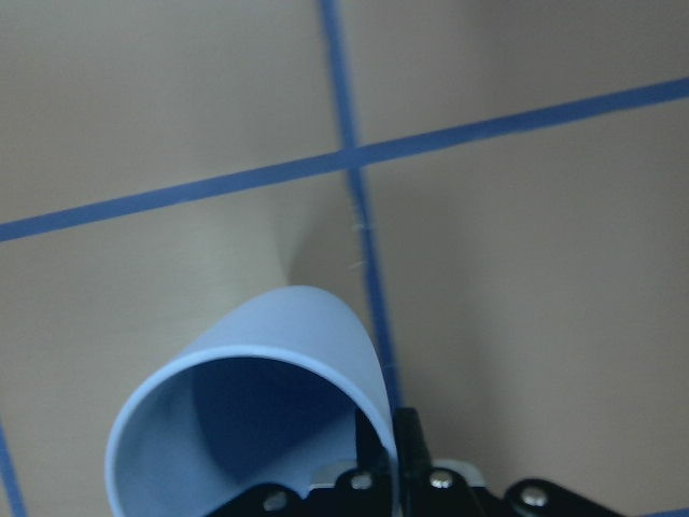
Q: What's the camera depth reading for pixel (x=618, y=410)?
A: 28.9cm
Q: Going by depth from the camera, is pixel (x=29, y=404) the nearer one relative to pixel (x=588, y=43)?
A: no
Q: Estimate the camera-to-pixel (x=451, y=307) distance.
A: 28.3cm
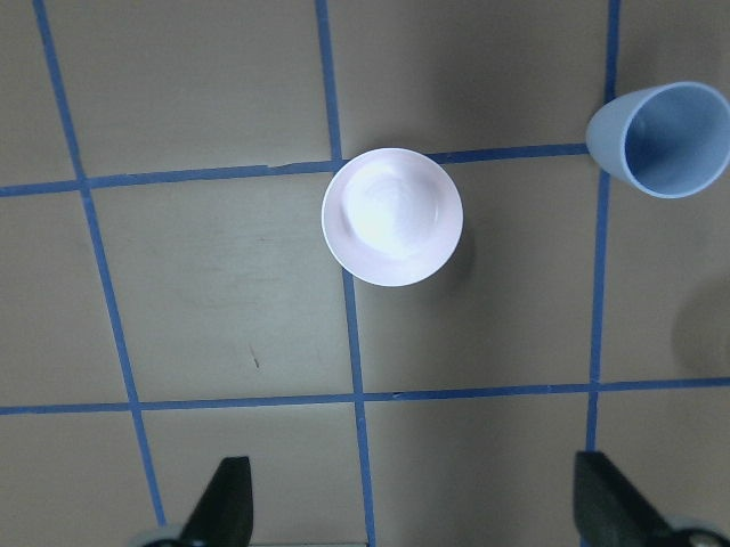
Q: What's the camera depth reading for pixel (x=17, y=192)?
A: 48.3cm
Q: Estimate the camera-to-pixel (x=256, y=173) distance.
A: 47.1cm
